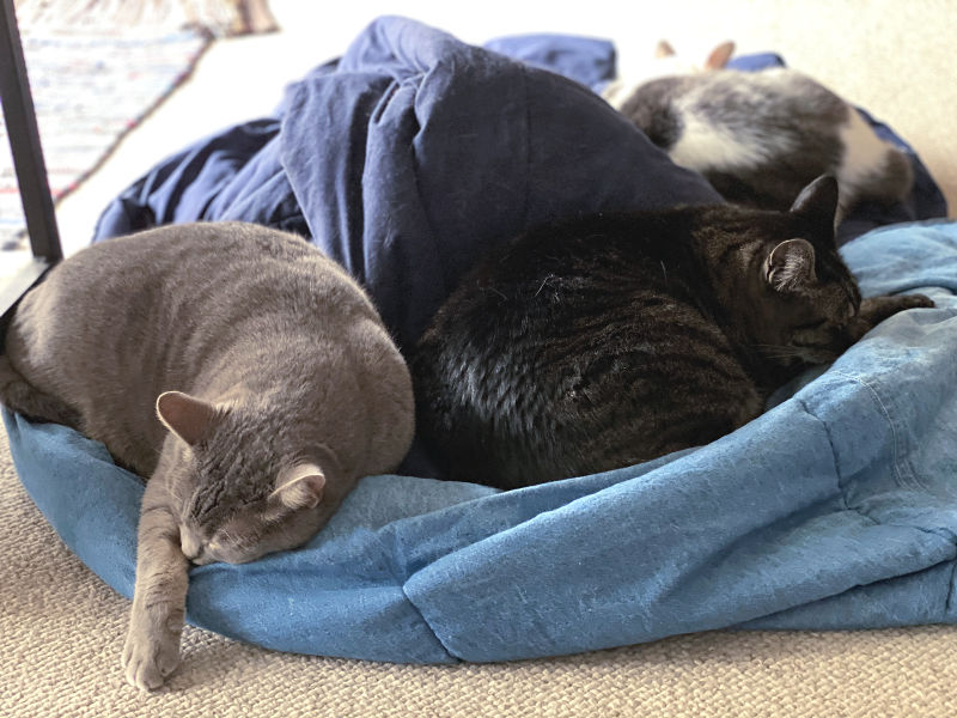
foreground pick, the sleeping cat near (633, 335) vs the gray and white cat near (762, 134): sleeping cat
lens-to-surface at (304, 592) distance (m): 1.09
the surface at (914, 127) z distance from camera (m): 1.88
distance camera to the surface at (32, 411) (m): 1.22
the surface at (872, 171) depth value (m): 1.59
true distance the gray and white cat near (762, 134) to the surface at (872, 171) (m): 0.14
